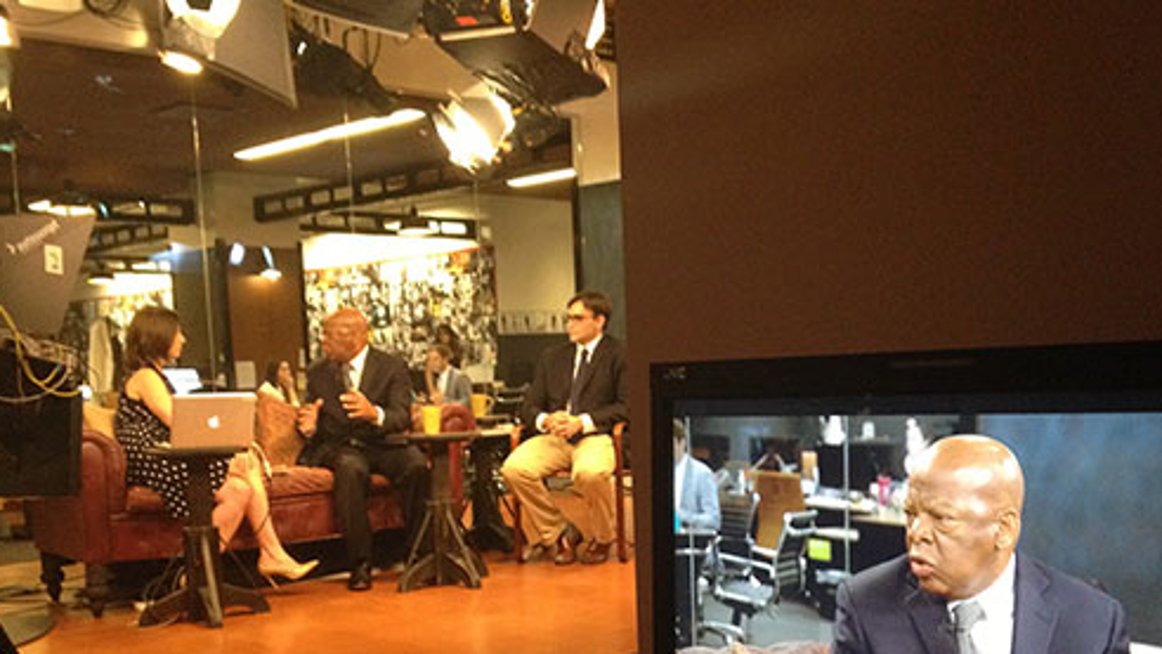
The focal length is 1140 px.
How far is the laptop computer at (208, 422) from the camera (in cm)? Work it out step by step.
Opposite edges: (170, 420), (256, 420)
Actual size ≈ 36.0 cm
Size in the image = 256 - 170 = 86 px
Depth = focal length · actual size / size in the image = 1140 · 36.0 / 86 = 477.2 cm
